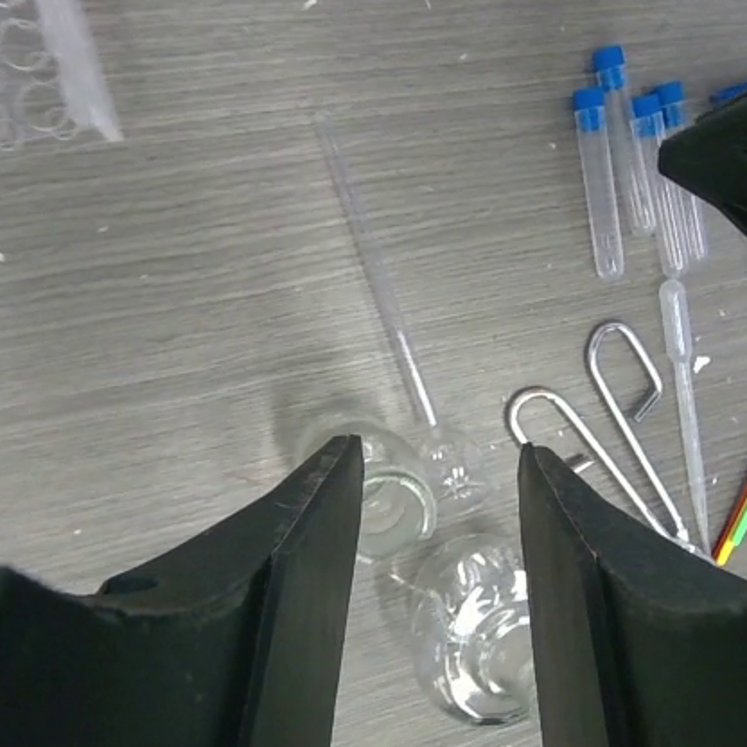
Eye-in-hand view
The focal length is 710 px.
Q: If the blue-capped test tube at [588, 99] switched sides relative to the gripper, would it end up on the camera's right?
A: no
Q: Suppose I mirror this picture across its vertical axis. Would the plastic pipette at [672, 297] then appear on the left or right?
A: left
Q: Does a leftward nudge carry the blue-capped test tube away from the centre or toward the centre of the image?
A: toward the centre
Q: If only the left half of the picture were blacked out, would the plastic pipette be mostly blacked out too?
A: no
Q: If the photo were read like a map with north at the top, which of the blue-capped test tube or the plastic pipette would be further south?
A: the plastic pipette
